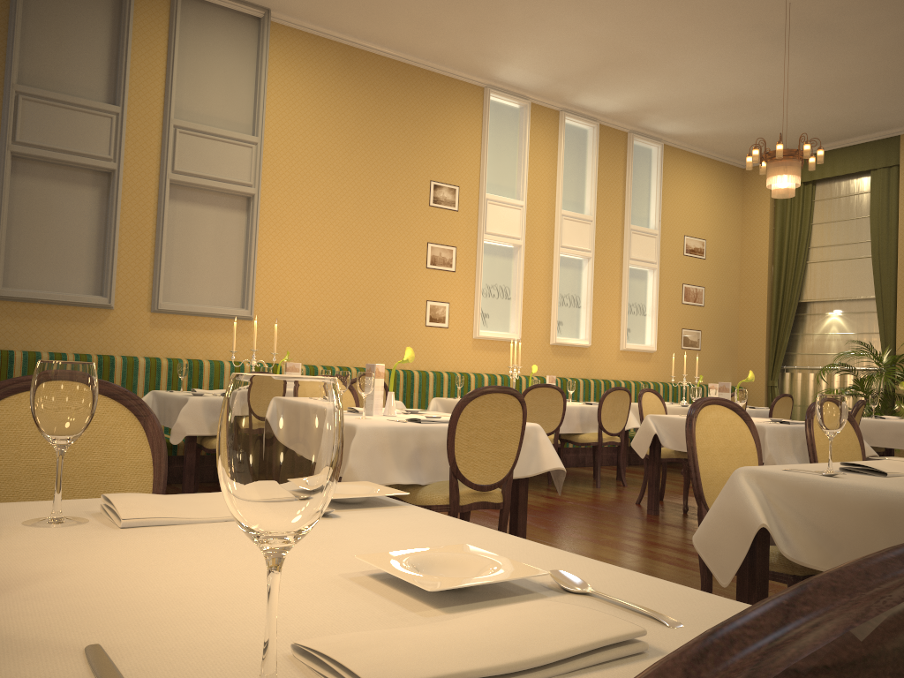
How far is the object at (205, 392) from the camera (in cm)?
627.2
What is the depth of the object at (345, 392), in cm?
429.5
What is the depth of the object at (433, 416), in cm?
402.5
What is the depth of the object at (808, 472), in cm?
223.5
